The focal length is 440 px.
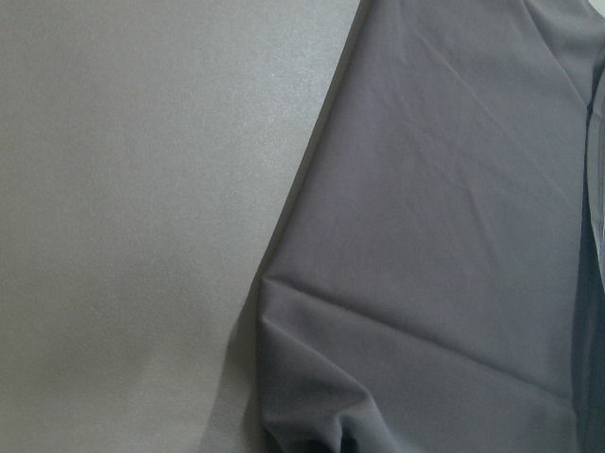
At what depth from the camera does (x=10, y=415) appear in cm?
13.2

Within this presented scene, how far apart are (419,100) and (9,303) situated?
0.739 ft

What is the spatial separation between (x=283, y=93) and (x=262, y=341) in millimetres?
111

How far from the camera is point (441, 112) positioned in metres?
0.27

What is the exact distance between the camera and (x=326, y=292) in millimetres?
205

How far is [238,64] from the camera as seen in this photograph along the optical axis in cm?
19.0

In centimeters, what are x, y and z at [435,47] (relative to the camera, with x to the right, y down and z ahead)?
(8.3, -11.4, 27.5)

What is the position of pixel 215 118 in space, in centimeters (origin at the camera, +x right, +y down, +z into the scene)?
(-3.6, -4.6, 18.1)

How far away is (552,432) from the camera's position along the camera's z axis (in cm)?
31.1

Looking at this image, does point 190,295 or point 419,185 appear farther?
point 419,185

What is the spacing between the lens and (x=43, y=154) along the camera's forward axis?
144 mm

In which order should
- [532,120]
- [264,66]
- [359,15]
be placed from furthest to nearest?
1. [532,120]
2. [359,15]
3. [264,66]

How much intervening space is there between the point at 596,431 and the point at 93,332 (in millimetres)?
389

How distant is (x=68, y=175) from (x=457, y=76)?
24.0cm

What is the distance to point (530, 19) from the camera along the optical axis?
1.164ft

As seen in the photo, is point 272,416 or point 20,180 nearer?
point 20,180

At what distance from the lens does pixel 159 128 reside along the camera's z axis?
0.17 meters

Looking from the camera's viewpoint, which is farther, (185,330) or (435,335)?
(435,335)

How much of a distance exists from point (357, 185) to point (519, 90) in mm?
192

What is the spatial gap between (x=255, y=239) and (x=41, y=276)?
0.261 feet

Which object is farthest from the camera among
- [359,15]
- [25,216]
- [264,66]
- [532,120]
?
[532,120]

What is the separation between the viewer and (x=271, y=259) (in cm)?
19.0

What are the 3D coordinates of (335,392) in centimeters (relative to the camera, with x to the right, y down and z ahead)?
(1.4, 7.2, 19.4)
